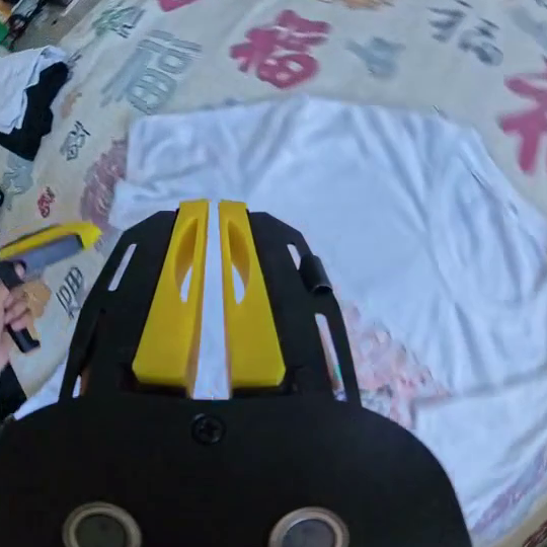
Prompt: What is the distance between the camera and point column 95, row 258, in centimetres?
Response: Approximately 31.7 cm.

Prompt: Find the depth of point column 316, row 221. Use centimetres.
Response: Approximately 26.8 cm.

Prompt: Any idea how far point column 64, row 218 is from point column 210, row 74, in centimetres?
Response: Approximately 29.2 cm.

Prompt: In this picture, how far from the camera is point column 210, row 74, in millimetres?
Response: Approximately 292 mm.

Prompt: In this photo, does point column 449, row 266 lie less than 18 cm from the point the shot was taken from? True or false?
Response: False.

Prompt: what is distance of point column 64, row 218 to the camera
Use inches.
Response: Approximately 13.0 in.

